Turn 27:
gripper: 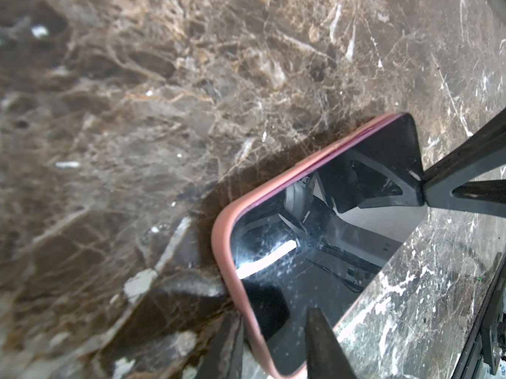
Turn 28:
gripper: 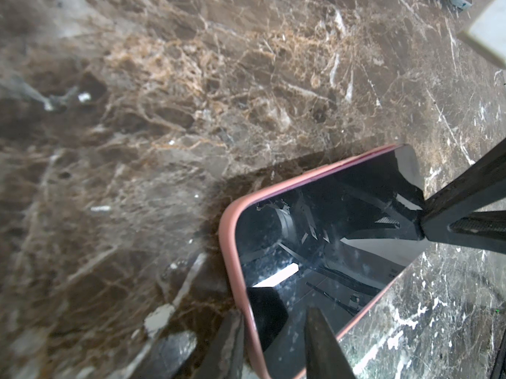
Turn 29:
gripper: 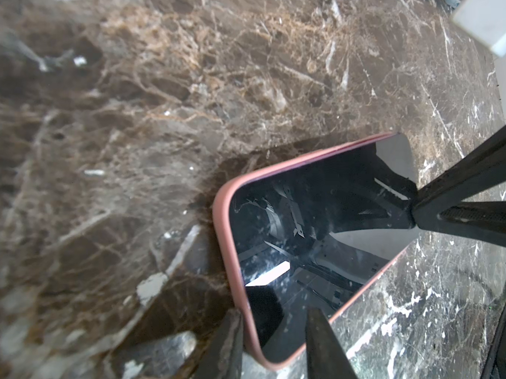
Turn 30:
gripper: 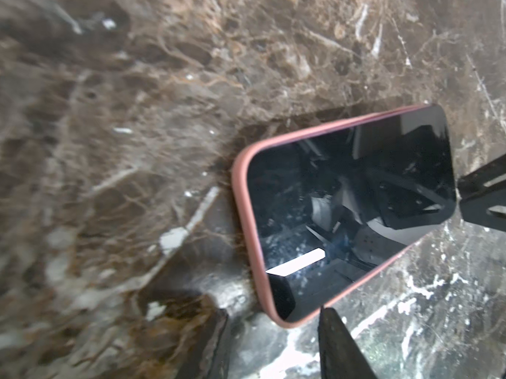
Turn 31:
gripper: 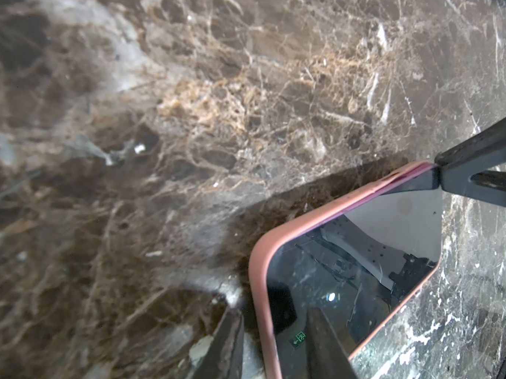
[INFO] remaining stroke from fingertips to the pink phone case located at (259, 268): 8 millimetres
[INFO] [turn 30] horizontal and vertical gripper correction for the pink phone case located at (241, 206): left by 11 millimetres, up by 38 millimetres
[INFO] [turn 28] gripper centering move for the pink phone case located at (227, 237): left by 16 millimetres, up by 31 millimetres
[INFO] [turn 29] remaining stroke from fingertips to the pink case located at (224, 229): 12 millimetres
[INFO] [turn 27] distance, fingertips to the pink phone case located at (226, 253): 33 millimetres
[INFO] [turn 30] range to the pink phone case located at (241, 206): 94 millimetres
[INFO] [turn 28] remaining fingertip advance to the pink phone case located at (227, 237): 11 millimetres
